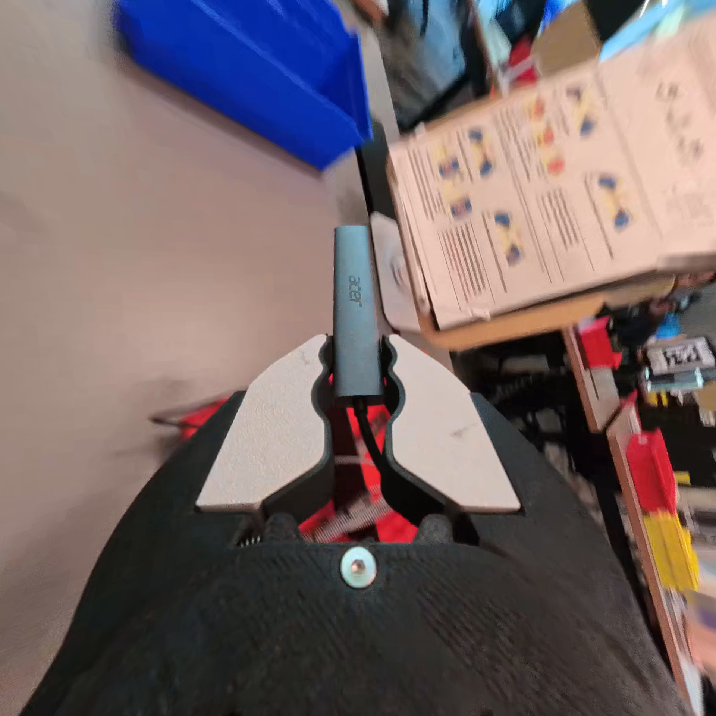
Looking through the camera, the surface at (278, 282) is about 398 millimetres away.
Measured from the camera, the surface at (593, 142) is 387 millimetres away.
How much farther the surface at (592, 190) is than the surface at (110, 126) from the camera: 82 millimetres.
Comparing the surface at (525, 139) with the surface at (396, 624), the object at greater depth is the surface at (525, 139).
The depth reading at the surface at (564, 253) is 391 millimetres.
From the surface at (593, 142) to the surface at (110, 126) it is 562 millimetres.
